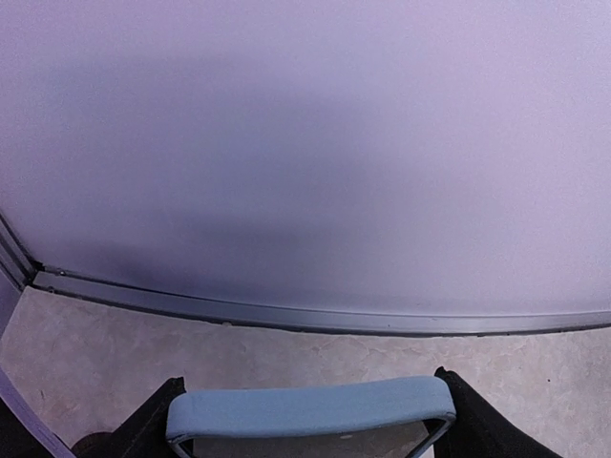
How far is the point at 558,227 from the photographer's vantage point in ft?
0.832

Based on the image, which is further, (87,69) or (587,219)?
(587,219)

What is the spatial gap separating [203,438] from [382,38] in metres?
0.190

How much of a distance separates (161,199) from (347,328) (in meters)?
0.217

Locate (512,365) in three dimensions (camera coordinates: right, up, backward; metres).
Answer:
(0.227, -0.151, -0.304)

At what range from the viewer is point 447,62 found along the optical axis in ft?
0.547

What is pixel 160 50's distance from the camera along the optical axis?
6.58 inches

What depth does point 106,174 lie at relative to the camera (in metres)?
0.235

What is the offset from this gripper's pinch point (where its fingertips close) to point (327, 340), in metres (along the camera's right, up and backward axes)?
(0.020, -0.058, -0.224)

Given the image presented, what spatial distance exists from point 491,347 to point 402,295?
0.406 ft

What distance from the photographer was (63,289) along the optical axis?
0.331 metres

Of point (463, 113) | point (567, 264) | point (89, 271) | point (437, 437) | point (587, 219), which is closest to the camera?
point (437, 437)

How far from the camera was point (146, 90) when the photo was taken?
18.5 centimetres

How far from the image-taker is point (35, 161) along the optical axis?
22.4 cm

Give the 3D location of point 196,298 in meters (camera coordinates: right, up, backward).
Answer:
(-0.121, -0.075, -0.352)

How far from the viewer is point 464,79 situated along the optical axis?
173 mm

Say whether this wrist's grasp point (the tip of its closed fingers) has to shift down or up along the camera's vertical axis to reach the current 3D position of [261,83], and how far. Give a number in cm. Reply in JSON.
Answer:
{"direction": "up", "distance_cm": 13.6}

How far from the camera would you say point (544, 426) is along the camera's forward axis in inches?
9.93

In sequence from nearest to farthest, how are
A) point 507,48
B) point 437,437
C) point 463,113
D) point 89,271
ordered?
point 437,437
point 507,48
point 463,113
point 89,271

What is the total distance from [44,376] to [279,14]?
1.224ft

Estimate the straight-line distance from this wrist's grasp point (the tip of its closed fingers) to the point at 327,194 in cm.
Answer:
16.8

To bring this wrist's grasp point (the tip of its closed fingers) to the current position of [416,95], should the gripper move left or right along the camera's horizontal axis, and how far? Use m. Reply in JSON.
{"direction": "right", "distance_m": 0.065}

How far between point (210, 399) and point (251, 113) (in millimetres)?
174

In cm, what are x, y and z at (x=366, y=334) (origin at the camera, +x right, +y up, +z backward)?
(6.1, -10.7, -32.9)

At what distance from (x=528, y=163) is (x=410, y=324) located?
0.681ft

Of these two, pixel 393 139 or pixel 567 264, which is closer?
pixel 393 139

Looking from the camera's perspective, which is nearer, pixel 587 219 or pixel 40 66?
pixel 40 66
